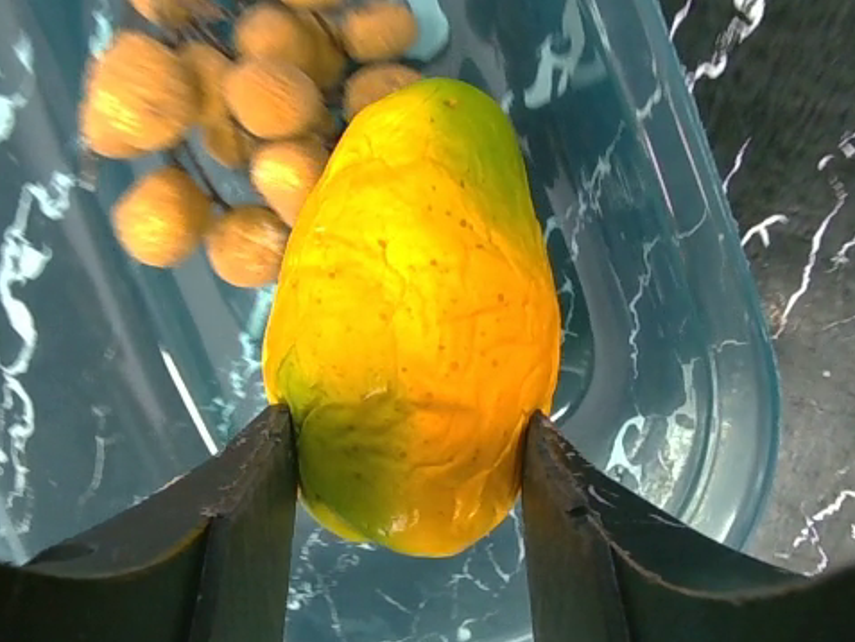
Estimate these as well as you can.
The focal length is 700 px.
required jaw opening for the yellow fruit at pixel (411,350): 5.8 centimetres
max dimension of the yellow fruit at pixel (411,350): 10.1 centimetres
